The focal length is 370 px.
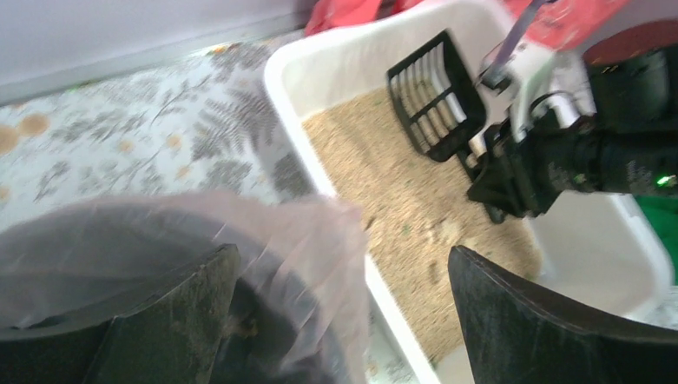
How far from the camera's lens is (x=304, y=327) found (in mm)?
199

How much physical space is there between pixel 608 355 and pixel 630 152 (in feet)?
0.879

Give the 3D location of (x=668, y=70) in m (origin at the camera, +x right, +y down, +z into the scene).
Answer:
(0.198, -0.073, 0.219)

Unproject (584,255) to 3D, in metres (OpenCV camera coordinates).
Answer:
(0.320, 0.083, 0.470)

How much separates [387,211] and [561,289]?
10.35 inches

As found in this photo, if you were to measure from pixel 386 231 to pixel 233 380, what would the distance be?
249 mm

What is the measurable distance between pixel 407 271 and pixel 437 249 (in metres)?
0.052

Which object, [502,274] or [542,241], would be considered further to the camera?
[542,241]

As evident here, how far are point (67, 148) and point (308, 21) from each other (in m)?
0.376

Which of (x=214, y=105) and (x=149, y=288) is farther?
(x=214, y=105)

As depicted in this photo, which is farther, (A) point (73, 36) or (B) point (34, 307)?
(A) point (73, 36)

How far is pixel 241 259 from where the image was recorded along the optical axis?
0.203m

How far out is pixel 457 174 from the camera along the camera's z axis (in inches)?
21.08

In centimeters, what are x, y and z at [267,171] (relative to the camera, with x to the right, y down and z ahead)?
(-9.4, -2.7, 49.7)

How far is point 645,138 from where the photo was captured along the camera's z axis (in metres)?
0.252

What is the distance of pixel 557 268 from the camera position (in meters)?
0.516

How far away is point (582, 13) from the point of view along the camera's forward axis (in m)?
0.547

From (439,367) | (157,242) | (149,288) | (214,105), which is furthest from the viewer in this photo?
(214,105)

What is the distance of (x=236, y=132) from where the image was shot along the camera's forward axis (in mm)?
504

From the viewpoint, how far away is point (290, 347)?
0.218m

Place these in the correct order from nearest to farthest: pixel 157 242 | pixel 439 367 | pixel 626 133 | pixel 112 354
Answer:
1. pixel 112 354
2. pixel 157 242
3. pixel 626 133
4. pixel 439 367

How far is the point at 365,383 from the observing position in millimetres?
211

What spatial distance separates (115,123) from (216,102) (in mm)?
126
